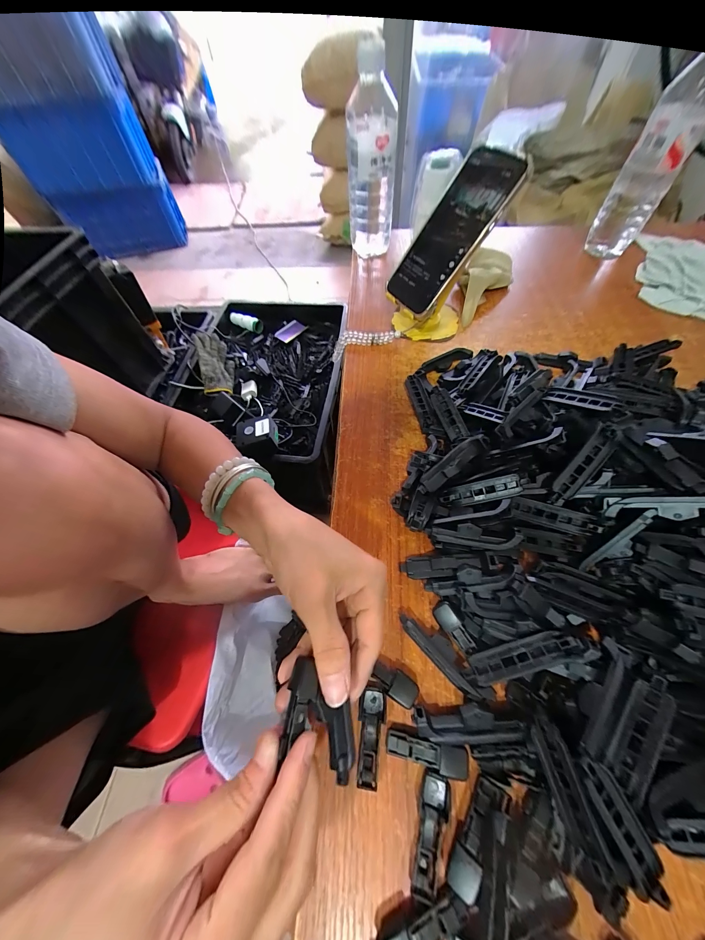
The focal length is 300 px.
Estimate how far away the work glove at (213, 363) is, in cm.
83.6
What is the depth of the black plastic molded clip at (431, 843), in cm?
17.6
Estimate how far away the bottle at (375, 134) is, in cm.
45.1
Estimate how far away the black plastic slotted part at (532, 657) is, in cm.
20.0
